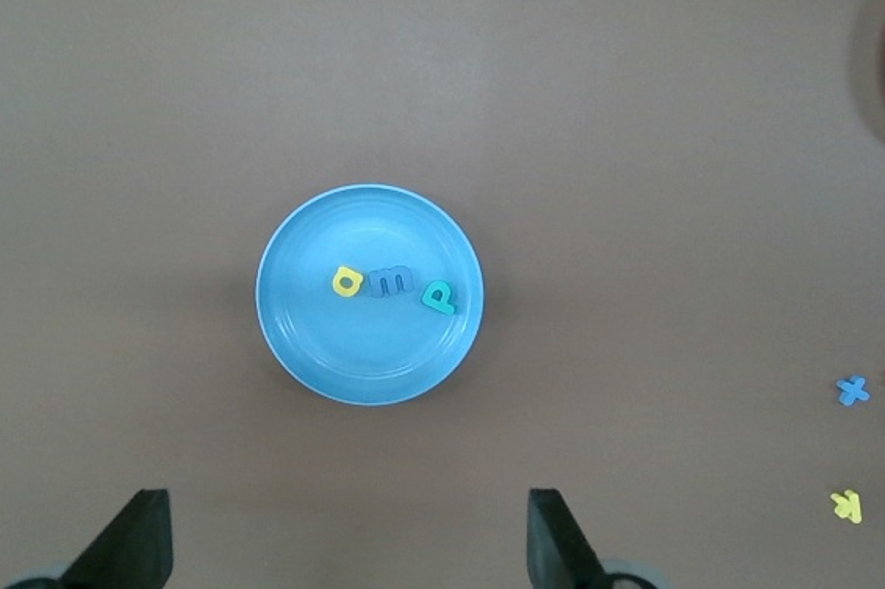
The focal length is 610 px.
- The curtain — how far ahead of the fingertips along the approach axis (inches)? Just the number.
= Not visible
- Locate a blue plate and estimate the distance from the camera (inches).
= column 293, row 346, 21.4 inches
